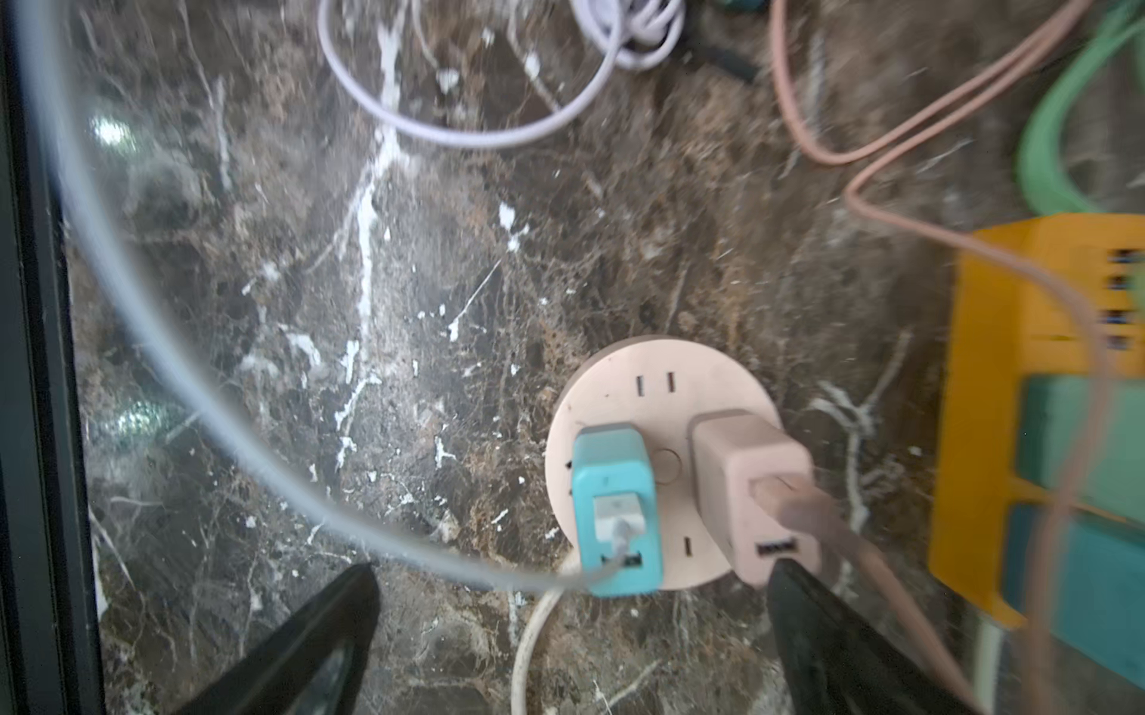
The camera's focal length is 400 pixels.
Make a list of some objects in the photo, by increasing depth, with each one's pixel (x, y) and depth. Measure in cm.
- pink cable: [811, 510], 9.7 cm
- blue power adapter: [612, 481], 12.1 cm
- pink charger: [732, 451], 12.2 cm
- round pink power strip: [656, 385], 16.4 cm
- yellow power strip: [1005, 330], 16.4 cm
- white cable: [990, 637], 18.8 cm
- white cable: [547, 603], 18.9 cm

